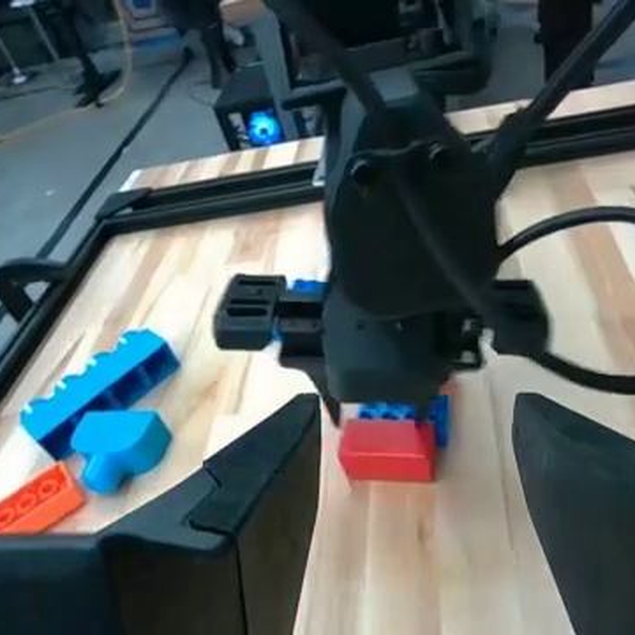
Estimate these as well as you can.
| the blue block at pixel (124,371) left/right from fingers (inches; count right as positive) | -8.4 |
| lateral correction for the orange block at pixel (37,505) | left |
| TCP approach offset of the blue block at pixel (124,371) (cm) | 34.3 |
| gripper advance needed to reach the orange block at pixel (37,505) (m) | 0.242 |
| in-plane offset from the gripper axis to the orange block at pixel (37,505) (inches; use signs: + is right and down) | -9.7, 8.2 |
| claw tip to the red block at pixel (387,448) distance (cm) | 26.9 |
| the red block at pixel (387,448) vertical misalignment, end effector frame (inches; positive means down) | 5.8 |
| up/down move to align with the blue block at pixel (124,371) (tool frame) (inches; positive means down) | 5.8 |
